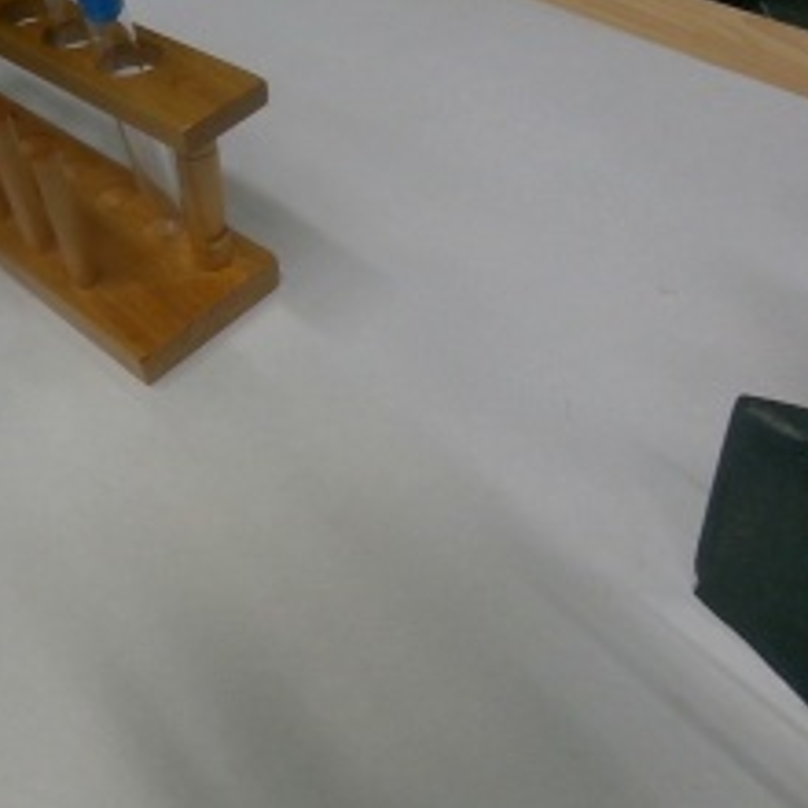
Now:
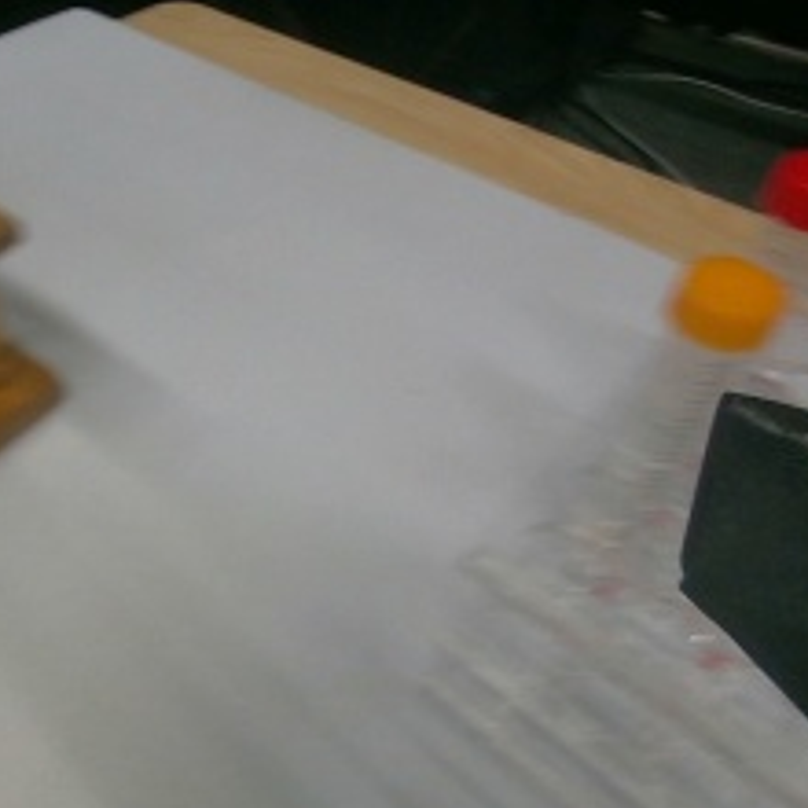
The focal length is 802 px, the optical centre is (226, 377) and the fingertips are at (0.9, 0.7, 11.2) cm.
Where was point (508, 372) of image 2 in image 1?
[769, 274]
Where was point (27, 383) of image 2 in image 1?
[248, 263]
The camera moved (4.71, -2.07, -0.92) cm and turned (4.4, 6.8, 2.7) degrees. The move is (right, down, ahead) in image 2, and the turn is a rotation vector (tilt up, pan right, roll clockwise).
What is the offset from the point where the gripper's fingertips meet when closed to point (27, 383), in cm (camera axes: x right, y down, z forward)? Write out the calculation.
Match in image 1: (248, 263)
Lens distortion: small
With the camera's turn undone = (248, 263) rotated by (-4.4, -6.8, -2.7) degrees = (149, 326)
Parallax in x = 149 − 27 = 122 px
Pixels from centre = 149 − 226 = -77 px
Depth = (focal length × move right − pixels from centre × move ahead) ÷ parallax = (802 × 4.71 − (-77) × (-0.92)) ÷ 122 = (3777.42 − 70.84) ÷ 122 = 3706.58 ÷ 122 = 30.4 cm
Right of the camera = (x − centre x) × depth ÷ focal length = (27 − 226) × 30.4 ÷ 802 = -7.5 cm
Down from the camera = (y − centre y) × depth ÷ focal length = (383 − 377) × 30.4 ÷ 802 = 0.2 cm
Offset = (right, down, depth) − fingertips = (-7.5, 0.2, 30.4) − (0.9, 0.7, 11.2) = (-8.4, -0.5, 19.2) cm
Would the fingertips close on that exact spot? no
